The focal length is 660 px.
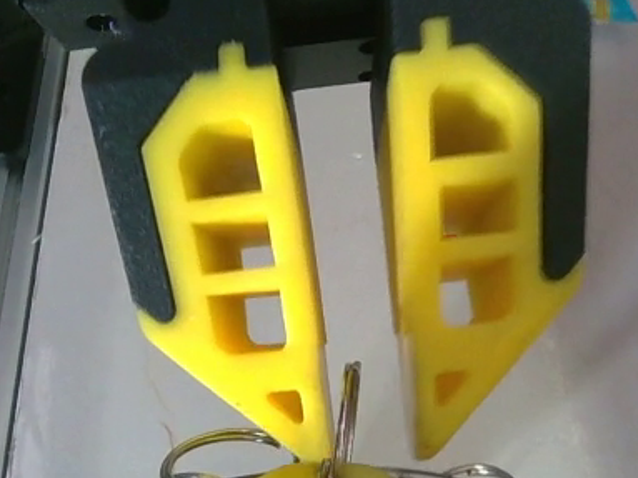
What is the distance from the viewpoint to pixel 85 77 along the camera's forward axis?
91mm

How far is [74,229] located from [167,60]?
0.257 metres

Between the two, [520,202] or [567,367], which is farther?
[567,367]

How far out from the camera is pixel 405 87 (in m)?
0.090

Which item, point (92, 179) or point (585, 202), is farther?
point (92, 179)

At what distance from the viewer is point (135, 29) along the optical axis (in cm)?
9.2

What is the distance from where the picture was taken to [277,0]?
0.357 ft

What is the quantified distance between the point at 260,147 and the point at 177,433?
0.215 m

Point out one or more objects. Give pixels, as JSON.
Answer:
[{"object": "keyring", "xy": [347, 397]}]

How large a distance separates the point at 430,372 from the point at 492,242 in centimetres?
2.1

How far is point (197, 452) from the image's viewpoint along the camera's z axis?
274 mm

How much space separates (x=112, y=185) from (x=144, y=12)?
0.026 metres

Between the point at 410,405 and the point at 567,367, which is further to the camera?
the point at 567,367

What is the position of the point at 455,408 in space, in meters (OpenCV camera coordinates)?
(0.021, 0.026, 0.100)

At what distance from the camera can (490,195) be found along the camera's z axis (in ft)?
0.320

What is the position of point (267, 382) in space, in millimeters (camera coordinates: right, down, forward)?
(-8, 22, 98)

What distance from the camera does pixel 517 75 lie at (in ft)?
0.295

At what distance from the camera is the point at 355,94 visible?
39.1 cm
